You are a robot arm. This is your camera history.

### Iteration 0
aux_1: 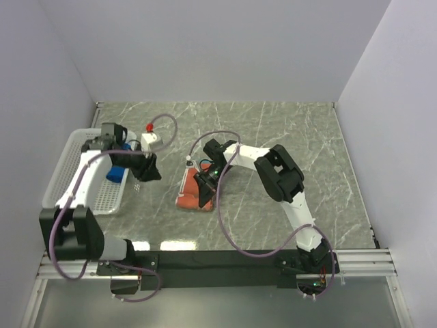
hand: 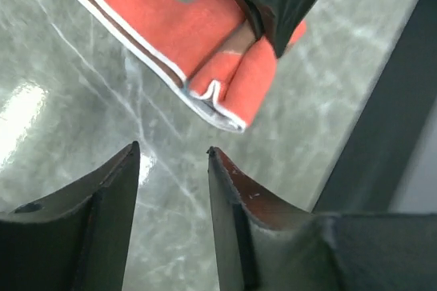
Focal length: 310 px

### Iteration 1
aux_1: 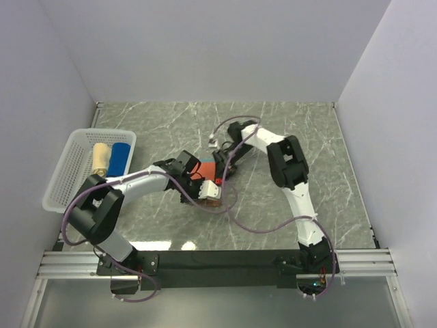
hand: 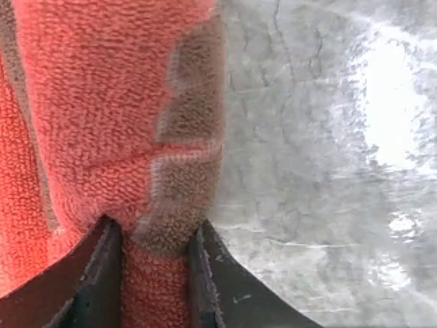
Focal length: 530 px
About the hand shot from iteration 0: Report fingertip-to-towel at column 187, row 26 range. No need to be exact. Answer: 18 centimetres in a straight line.
